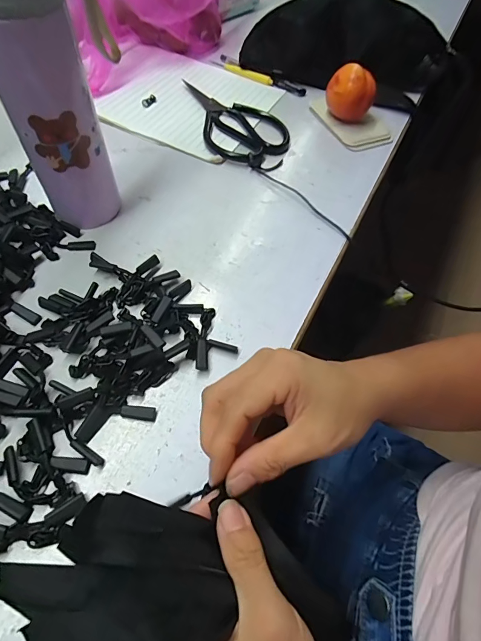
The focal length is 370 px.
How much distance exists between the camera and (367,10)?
42.7 centimetres

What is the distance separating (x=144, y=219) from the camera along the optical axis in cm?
35.8

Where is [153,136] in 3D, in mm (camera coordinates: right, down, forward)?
(-102, -218, 418)

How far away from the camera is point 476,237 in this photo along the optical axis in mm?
1812

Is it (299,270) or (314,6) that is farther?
(314,6)

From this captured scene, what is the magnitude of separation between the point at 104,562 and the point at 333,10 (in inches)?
23.26

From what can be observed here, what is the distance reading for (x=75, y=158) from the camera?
0.931 ft

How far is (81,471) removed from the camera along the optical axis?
0.243 m

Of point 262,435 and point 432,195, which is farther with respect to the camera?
point 432,195

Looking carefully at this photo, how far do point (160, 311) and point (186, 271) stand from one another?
5.4 cm

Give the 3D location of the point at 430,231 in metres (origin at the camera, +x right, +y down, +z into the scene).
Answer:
(1.079, -0.514, 2.094)

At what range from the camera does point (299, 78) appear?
19.16 inches

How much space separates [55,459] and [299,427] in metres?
0.160

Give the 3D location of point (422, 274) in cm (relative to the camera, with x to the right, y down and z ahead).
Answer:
(106.8, -27.8, 217.9)

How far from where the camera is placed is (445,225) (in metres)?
2.064

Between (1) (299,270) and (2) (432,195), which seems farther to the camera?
(2) (432,195)

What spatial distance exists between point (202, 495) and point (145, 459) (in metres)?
0.055

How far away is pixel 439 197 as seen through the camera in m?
1.975

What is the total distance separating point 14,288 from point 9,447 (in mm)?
133

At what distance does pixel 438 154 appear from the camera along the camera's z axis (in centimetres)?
175.3

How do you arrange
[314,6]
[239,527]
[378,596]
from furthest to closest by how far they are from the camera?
1. [314,6]
2. [378,596]
3. [239,527]

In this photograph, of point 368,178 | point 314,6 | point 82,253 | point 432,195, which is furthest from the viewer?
point 432,195

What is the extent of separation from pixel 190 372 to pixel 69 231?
186 mm
